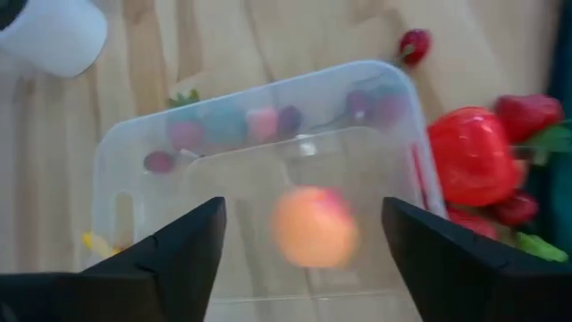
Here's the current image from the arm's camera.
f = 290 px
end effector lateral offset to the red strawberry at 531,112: right by 0.135 m
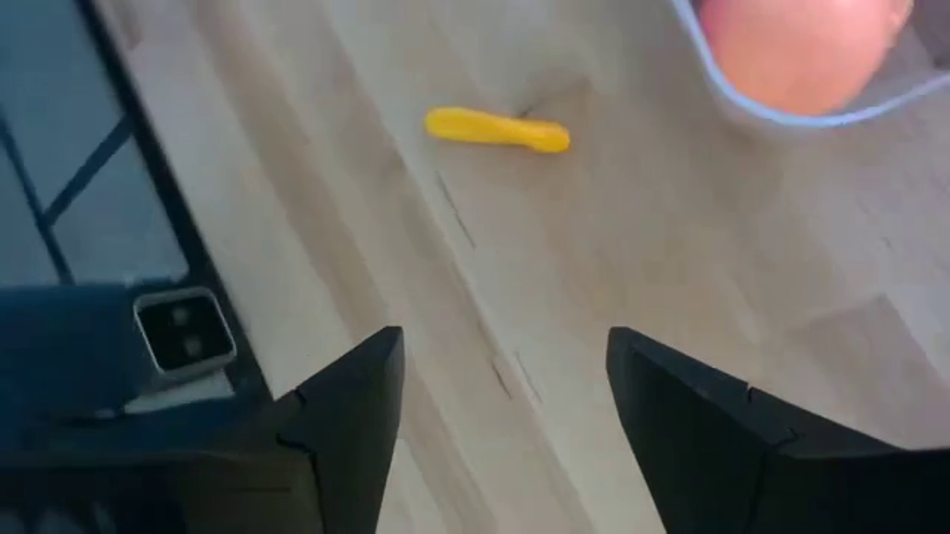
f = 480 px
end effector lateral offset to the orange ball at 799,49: right by 0.071 m
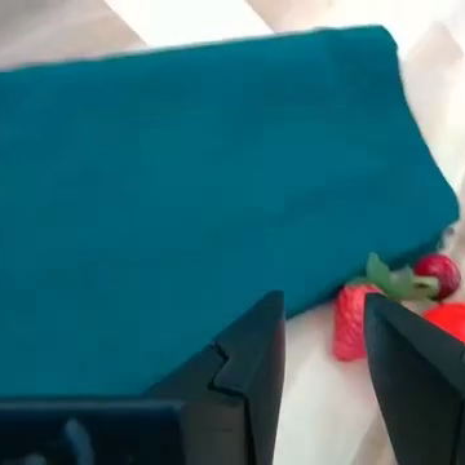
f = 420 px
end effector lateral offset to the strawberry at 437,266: right by 0.062 m
